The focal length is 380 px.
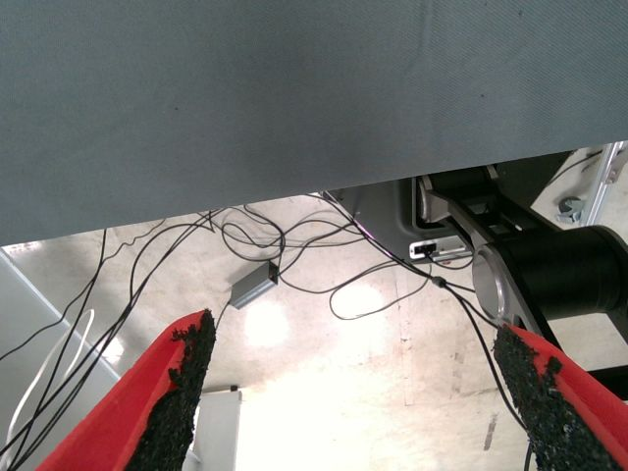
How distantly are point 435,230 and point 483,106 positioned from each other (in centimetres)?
80.7

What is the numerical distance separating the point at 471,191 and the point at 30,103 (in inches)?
31.23

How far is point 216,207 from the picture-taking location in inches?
9.07

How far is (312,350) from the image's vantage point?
1.836 m

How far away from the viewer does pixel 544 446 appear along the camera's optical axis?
7.7 cm

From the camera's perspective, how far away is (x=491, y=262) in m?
0.531

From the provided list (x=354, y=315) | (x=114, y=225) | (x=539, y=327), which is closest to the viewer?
(x=114, y=225)

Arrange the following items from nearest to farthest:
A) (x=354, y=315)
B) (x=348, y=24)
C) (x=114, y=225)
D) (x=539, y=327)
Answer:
(x=348, y=24), (x=114, y=225), (x=539, y=327), (x=354, y=315)

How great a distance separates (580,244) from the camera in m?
0.509

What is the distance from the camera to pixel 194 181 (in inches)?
8.58

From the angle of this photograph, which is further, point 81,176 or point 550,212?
point 550,212

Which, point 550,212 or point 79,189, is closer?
point 79,189

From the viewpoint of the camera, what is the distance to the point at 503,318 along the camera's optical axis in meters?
0.517

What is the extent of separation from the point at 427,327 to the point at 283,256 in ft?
2.646

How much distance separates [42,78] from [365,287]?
1.461 meters

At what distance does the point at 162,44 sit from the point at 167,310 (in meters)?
1.574

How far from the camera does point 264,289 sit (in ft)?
4.646

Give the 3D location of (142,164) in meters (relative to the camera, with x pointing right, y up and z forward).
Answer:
(-0.098, 0.041, 0.209)

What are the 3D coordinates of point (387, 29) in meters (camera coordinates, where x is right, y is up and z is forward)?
(0.031, 0.098, 0.177)

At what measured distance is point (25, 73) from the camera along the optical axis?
176mm

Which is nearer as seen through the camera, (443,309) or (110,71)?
(110,71)

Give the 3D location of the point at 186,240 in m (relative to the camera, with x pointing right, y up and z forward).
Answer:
(-0.477, -0.006, 1.361)

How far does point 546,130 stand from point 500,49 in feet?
0.191
